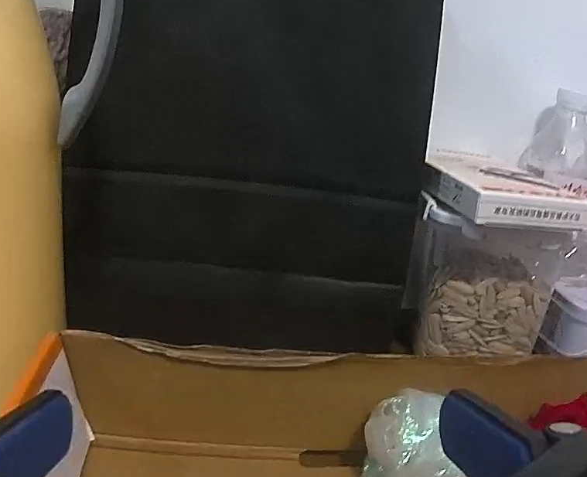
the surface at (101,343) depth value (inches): 11
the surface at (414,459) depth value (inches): 10
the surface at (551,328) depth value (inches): 18
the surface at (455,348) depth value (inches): 17
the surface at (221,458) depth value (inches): 12
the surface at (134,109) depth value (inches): 15
